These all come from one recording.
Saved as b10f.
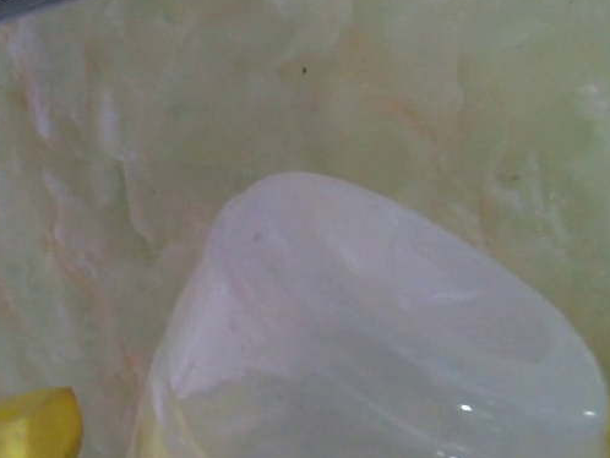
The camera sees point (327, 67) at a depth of 10.7 cm.
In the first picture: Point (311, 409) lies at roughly 9.8 cm from the camera.
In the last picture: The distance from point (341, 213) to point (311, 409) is 4.1 cm.
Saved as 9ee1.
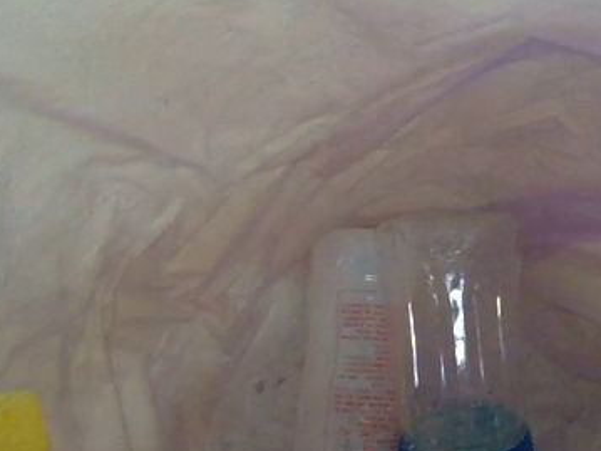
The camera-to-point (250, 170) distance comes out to 25.9 cm.
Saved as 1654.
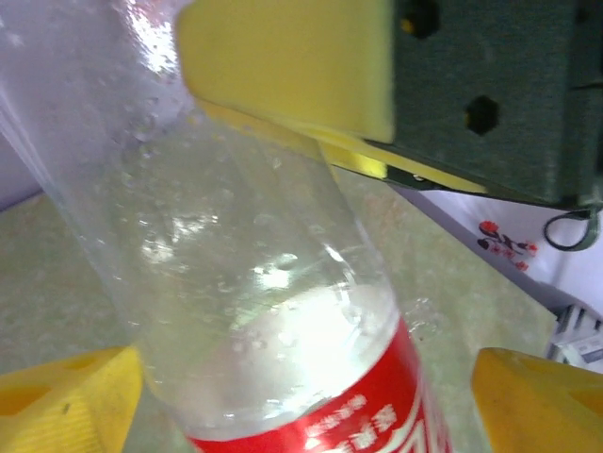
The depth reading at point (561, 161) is 6.1 cm.
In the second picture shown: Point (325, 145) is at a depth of 25.9 cm.
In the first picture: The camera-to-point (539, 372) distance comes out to 8.7 cm.
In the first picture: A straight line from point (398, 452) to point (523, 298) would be 3.8 cm long.
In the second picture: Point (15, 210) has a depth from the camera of 19.3 cm.
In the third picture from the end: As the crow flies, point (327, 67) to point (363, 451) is 8.1 cm.
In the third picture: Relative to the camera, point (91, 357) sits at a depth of 8.4 cm.
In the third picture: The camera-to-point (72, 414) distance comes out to 6.9 cm.
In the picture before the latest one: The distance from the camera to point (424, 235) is 31.1 cm.
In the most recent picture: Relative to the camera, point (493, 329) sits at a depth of 57.9 cm.
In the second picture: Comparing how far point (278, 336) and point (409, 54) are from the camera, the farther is point (278, 336).
